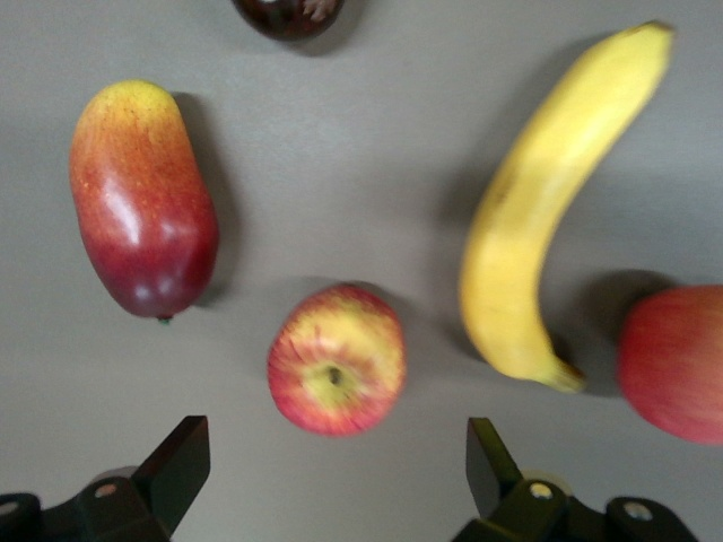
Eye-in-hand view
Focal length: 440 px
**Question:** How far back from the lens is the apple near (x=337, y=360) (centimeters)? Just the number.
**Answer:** 20.7

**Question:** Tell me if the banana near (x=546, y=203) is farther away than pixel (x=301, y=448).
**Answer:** no

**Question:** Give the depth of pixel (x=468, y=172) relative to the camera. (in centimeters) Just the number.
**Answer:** 24.1

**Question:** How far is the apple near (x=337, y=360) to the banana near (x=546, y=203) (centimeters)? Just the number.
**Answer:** 12.3

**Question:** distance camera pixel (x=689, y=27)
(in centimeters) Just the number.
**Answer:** 21.4

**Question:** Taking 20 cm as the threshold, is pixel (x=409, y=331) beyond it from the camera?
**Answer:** yes

